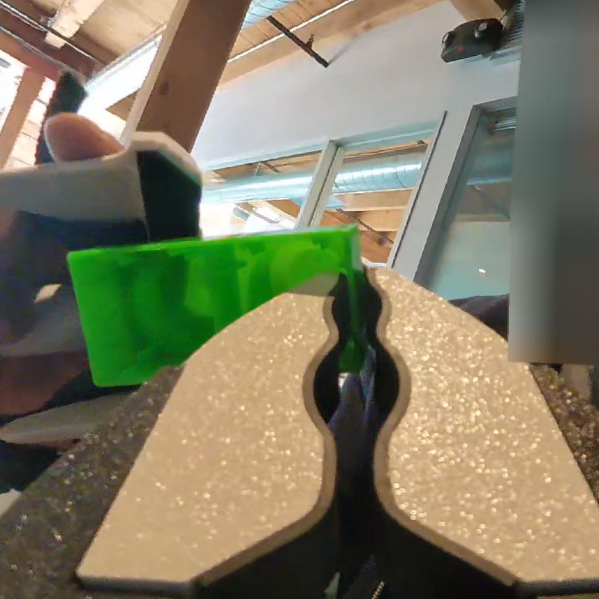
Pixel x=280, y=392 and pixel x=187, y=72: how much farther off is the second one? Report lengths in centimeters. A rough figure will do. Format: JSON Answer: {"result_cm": 178}
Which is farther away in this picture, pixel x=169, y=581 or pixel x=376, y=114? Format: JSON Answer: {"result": "pixel x=376, y=114"}
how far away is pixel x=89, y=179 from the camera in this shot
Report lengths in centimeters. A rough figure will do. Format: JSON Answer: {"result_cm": 16}
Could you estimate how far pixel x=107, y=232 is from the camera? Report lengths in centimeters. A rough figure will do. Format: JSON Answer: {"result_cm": 18}
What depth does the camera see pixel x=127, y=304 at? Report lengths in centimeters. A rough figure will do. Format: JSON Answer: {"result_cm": 15}
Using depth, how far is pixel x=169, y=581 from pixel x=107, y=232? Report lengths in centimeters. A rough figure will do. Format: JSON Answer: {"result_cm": 13}
